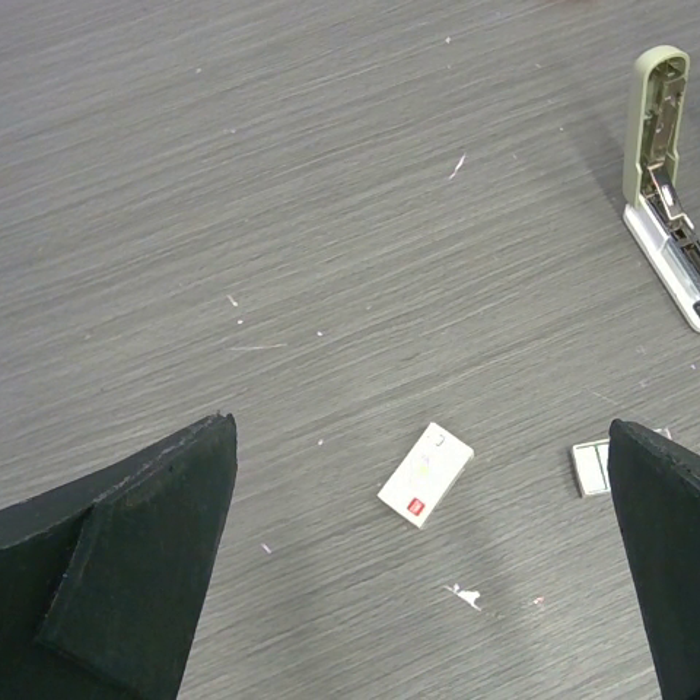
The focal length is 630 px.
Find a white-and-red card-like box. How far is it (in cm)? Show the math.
Location: (438, 458)
Endpoints: (398, 512), (453, 436)
Size in pixels = √((453 − 398)² + (512 − 436)²) = 94 px
Actual size ≈ 5.3 cm
Distance = focal length × actual size ÷ size in pixels = 630 × 5.3 ÷ 94 = 35.5 cm
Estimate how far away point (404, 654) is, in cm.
34.7
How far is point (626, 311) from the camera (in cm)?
41.2
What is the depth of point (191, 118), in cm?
48.7
